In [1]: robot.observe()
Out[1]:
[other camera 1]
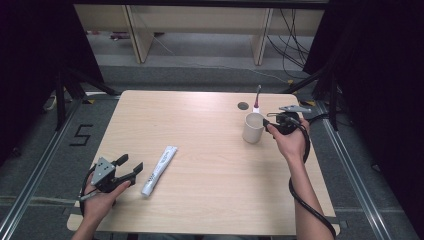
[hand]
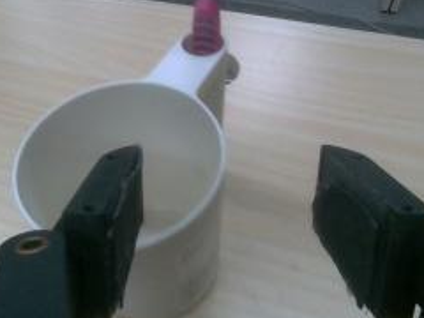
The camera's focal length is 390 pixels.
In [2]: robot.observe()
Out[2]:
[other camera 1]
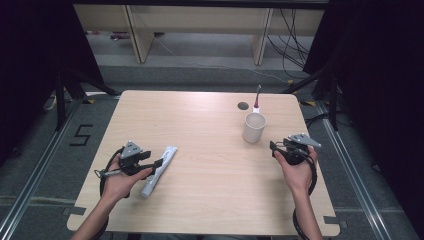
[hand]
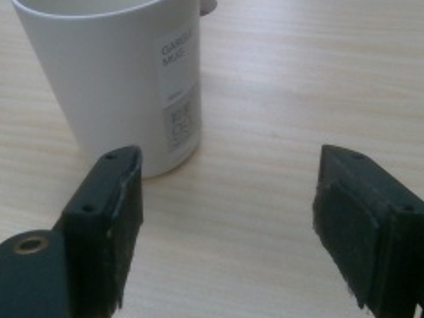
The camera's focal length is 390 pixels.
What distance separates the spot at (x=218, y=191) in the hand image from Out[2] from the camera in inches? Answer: Roughly 7.9 inches.
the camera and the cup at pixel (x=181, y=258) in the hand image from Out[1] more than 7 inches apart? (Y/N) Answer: N
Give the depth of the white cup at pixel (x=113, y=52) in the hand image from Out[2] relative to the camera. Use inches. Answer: 5.5 inches from the camera.
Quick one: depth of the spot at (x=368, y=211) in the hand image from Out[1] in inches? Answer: Its depth is about 3.0 inches.
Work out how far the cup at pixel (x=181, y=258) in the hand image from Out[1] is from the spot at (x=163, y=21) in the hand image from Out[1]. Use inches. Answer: The distance is about 10.8 inches.
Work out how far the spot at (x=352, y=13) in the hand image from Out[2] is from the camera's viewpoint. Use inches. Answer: Looks like 12.4 inches.
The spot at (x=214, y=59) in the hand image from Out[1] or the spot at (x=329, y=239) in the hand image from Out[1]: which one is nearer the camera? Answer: The spot at (x=329, y=239) in the hand image from Out[1], by the look of it.
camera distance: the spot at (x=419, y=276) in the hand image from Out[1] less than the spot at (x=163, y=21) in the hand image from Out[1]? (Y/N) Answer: Y
